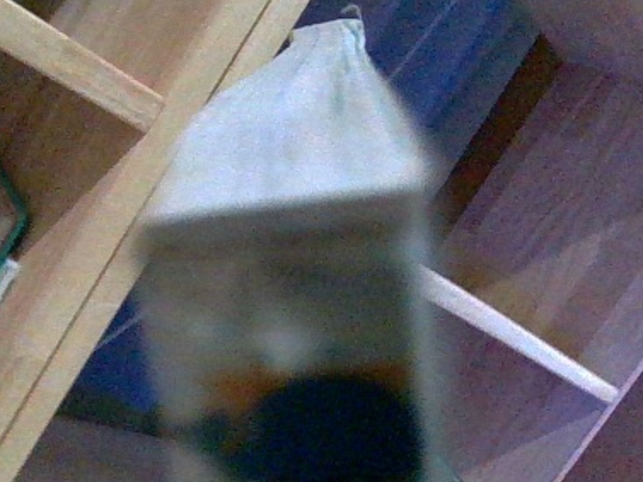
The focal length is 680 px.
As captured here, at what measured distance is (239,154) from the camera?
6.6cm

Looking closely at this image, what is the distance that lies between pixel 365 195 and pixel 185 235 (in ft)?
0.05

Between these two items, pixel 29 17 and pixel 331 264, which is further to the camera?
pixel 29 17

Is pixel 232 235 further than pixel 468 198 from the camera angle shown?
No

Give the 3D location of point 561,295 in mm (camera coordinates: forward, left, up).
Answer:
(761, -263, -61)

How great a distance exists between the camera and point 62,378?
30.7cm

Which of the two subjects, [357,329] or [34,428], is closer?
[357,329]

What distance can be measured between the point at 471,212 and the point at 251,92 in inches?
32.87

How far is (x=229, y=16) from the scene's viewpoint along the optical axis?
0.929ft

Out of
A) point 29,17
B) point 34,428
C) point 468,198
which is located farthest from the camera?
point 468,198

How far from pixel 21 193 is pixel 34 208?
0.03 meters

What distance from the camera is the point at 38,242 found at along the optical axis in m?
0.31

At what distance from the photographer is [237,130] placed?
0.07 m

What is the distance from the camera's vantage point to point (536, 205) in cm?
83.4

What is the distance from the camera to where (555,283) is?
77.4 centimetres

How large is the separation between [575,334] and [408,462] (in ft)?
2.41

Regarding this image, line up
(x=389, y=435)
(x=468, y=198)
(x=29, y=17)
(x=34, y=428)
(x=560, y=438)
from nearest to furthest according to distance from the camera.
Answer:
(x=389, y=435) < (x=29, y=17) < (x=34, y=428) < (x=560, y=438) < (x=468, y=198)

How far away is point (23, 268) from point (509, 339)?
35.4cm

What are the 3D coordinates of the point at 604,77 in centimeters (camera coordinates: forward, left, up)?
(84.4, -33.8, 19.5)

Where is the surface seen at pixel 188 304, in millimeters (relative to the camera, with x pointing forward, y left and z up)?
(54, 11, -5)

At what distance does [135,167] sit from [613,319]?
58.2 centimetres

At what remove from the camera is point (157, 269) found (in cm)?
5.5

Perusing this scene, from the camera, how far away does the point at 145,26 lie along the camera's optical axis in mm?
323
